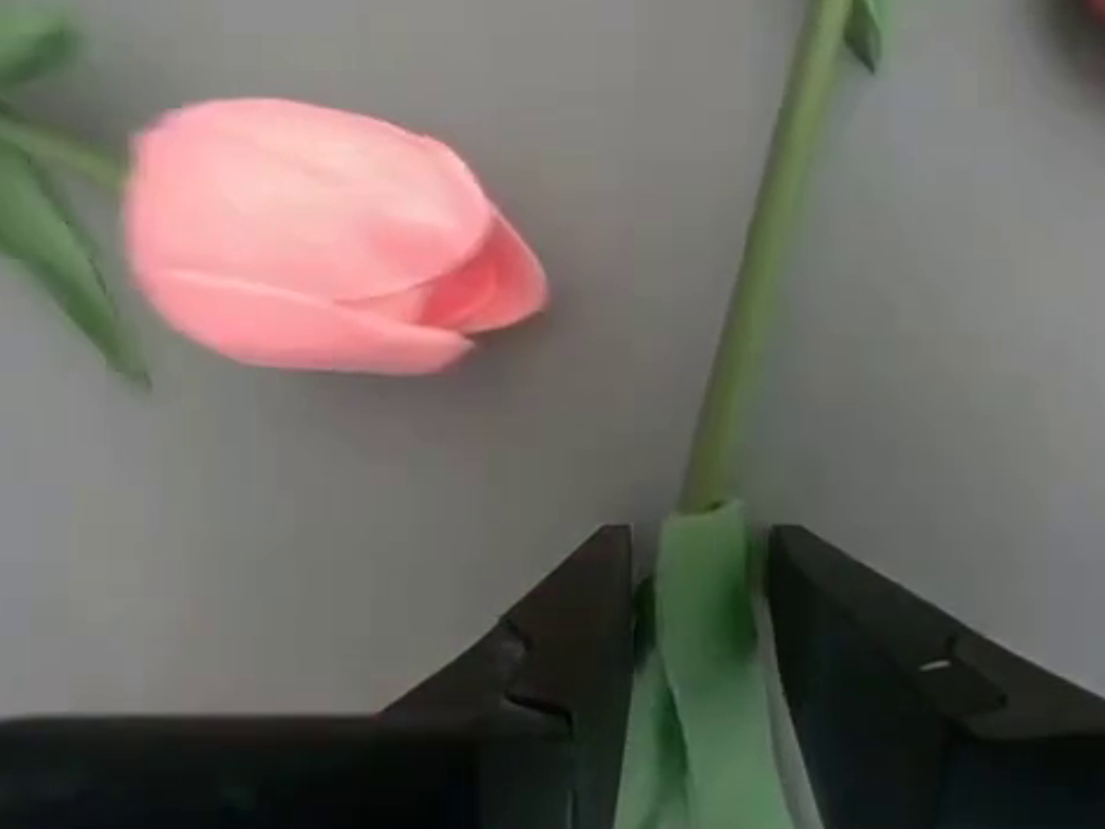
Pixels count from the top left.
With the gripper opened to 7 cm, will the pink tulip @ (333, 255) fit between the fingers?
yes

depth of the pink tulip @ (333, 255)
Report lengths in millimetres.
83 mm

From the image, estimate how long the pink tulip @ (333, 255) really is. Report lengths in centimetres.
4.6 cm

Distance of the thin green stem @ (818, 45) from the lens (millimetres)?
89 mm

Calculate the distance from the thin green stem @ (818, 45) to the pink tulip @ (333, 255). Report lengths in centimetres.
6.1 cm

